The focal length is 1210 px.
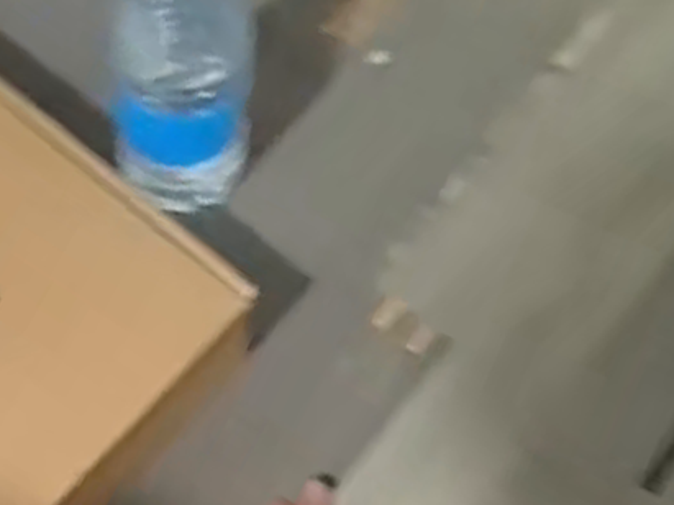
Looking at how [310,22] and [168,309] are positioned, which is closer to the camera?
[168,309]

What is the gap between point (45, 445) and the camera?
1.600 ft

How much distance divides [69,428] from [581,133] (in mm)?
335

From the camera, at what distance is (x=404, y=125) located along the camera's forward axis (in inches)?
26.68

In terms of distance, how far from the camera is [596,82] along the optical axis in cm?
69.1

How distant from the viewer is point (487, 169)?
663 mm

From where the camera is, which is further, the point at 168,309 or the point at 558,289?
the point at 558,289

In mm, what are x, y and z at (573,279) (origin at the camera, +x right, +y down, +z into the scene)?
(120, 13, 631)

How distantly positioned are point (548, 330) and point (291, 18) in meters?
0.231

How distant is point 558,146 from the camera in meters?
0.671

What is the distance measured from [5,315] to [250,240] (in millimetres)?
155

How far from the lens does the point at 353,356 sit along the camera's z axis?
0.607 meters

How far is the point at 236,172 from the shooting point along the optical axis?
2.057 feet

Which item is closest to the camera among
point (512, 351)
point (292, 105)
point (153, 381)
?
point (153, 381)

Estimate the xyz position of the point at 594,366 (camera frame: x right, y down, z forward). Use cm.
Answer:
(12.5, 5.5, 61.0)

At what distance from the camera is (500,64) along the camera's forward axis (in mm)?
694

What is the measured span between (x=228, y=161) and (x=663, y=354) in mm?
236

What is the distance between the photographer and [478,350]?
602 mm

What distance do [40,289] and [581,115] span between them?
1.063 ft

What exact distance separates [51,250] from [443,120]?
24.9cm

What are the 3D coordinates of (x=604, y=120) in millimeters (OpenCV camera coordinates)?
(147, -73, 679)

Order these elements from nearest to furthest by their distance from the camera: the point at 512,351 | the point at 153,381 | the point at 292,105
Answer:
the point at 153,381, the point at 512,351, the point at 292,105

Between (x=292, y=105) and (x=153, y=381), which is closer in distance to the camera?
(x=153, y=381)
